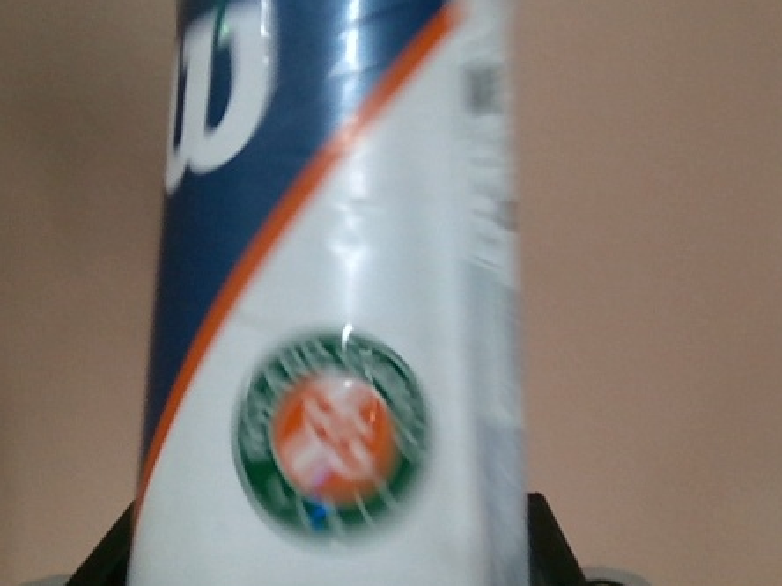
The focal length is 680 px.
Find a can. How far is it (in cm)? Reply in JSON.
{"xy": [331, 544], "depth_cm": 9.8}
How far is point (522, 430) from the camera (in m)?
0.298
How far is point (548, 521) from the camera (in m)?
0.139
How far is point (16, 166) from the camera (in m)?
0.274
